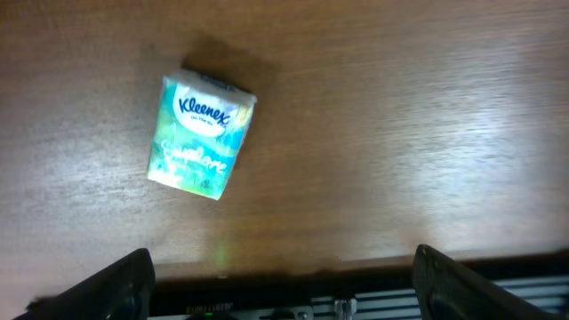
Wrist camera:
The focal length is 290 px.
Q1. Is the teal-green crinkled packet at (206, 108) at a distance of less than 4.9 cm from the tips of the gripper fingers? Yes or no?
A1. No

